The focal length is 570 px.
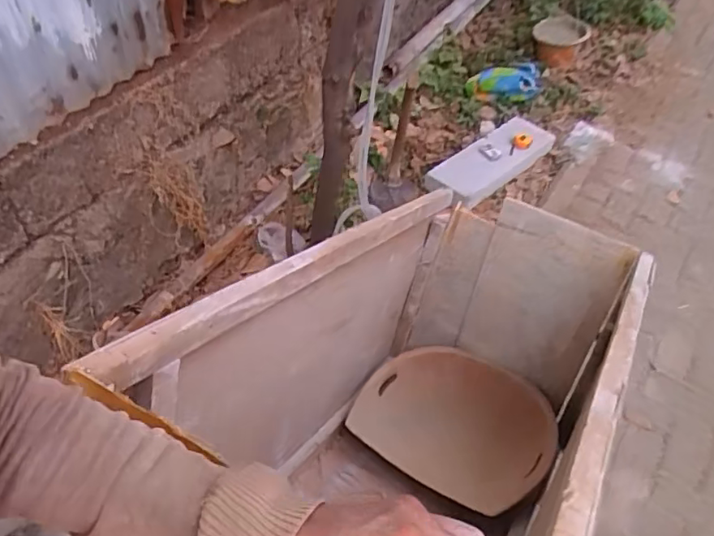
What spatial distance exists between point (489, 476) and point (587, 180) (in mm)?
1297

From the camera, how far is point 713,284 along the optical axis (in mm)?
1822

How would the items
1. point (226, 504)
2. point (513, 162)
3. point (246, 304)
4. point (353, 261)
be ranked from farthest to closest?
point (513, 162) → point (353, 261) → point (246, 304) → point (226, 504)

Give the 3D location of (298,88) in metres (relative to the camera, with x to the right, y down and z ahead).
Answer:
(-0.195, -0.585, 1.945)

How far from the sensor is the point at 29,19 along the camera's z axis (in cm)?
116.5

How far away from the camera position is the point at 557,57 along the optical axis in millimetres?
2498

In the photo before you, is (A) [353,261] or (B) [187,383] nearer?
(B) [187,383]

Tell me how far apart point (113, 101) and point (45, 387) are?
3.878ft

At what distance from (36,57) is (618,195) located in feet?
5.926

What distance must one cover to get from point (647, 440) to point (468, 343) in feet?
1.794

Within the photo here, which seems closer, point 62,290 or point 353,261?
point 353,261

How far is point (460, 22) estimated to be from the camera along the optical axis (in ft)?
8.439

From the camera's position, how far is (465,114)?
7.587ft

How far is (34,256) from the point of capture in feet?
4.415

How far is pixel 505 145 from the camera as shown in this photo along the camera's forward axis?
213.7 centimetres

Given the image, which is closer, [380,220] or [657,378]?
[380,220]

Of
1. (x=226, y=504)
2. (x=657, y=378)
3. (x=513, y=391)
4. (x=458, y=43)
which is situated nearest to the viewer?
(x=226, y=504)

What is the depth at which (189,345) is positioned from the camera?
65.0 centimetres

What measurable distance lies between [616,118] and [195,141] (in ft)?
5.396

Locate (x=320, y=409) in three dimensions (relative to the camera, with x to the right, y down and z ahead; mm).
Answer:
(-76, 295, 1163)

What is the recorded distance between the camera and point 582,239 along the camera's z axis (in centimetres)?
121.8

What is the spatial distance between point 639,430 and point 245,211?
137.6 cm

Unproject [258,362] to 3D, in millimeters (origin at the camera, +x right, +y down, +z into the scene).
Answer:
(-156, 150, 886)
